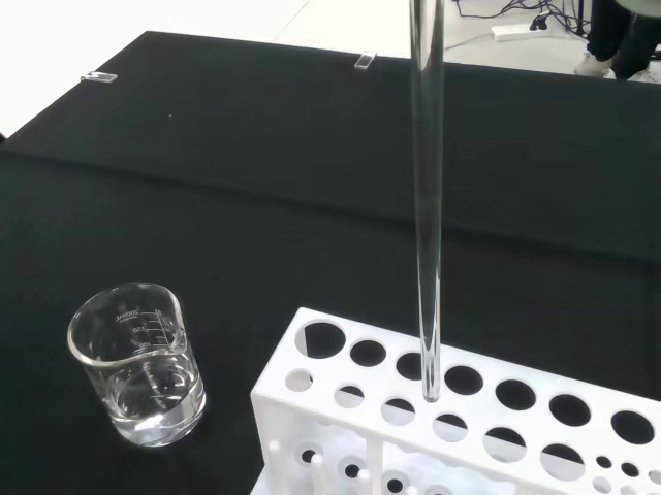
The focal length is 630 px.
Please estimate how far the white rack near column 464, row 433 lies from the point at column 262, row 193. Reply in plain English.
Somewhere around 14.7 inches.

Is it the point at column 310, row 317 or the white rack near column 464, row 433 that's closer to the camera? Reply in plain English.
Pretty sure it's the white rack near column 464, row 433.

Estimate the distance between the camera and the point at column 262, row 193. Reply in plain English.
That's 25.5 inches.

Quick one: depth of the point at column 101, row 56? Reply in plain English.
Roughly 36.1 inches from the viewpoint.

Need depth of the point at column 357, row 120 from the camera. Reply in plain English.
That's 29.4 inches.

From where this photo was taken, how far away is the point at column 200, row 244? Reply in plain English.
About 23.3 inches from the camera.

